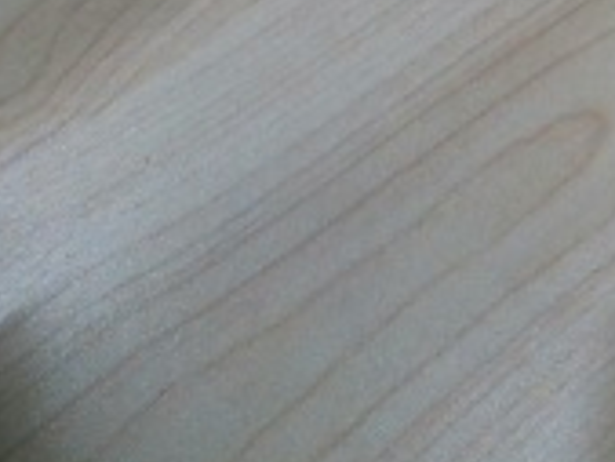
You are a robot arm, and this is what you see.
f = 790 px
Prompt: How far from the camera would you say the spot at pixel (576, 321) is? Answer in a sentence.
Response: In camera coordinates, the spot at pixel (576, 321) has a depth of 6.9 cm.

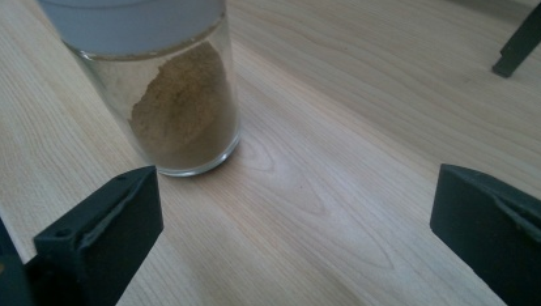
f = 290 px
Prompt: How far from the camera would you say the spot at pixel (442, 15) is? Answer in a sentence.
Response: In camera coordinates, the spot at pixel (442, 15) has a depth of 28.6 cm.

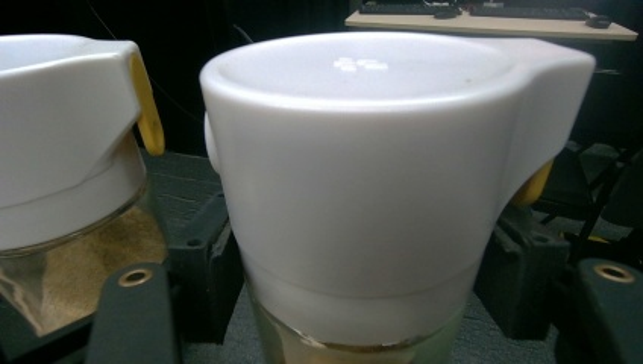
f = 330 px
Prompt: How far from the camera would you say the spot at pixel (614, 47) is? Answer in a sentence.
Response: In camera coordinates, the spot at pixel (614, 47) has a depth of 123.0 cm.

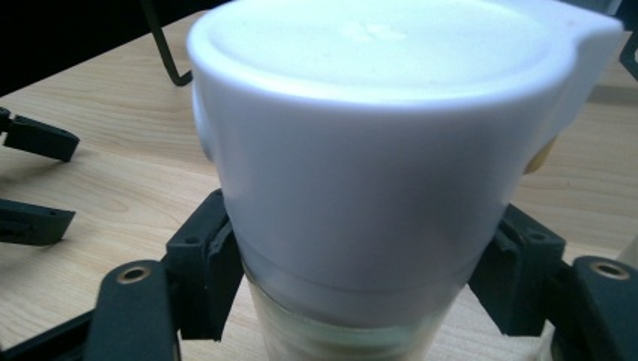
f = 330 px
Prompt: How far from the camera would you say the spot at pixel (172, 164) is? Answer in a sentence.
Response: In camera coordinates, the spot at pixel (172, 164) has a depth of 25.2 cm.

